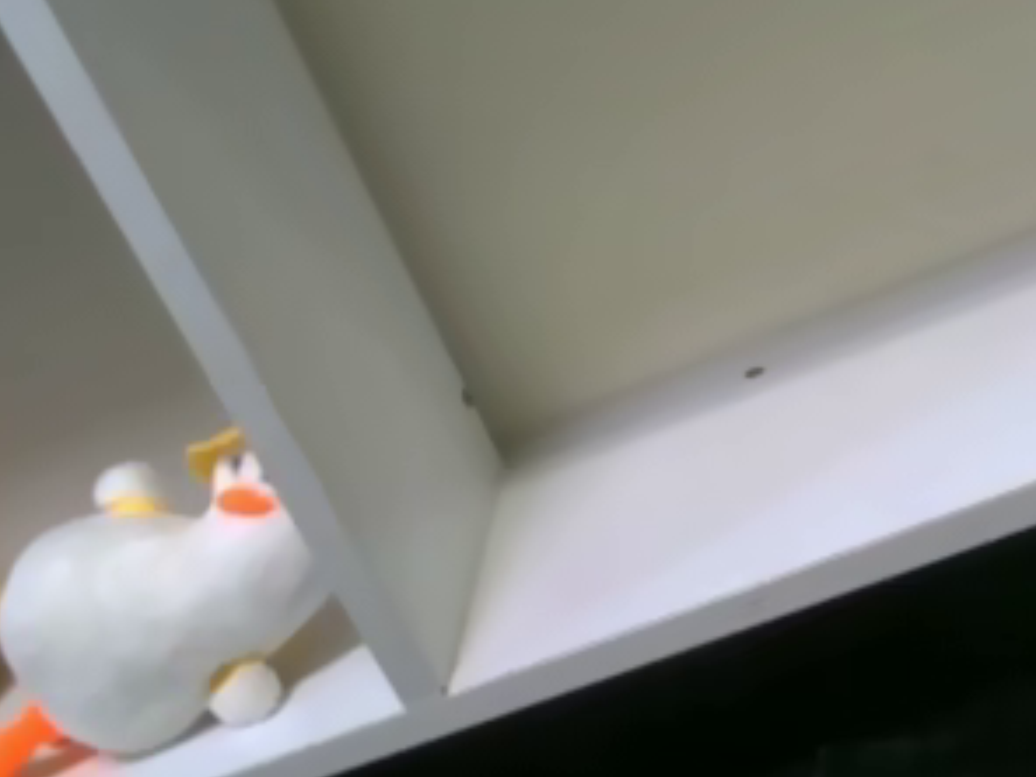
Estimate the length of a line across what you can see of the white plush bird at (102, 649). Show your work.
Physical size ≈ 7.4 cm
Edges: (57, 526), (139, 749)
Apparent size = √((139 − 57)² + (749 − 526)²) = 238 px
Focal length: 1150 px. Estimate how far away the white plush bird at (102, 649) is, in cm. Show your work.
Distance from the camera = focal length × physical size ÷ apparent size = 1150 × 7.4 ÷ 238 = 35.8 cm
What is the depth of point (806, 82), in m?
0.447
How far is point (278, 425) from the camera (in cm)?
28.6
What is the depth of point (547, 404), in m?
0.499
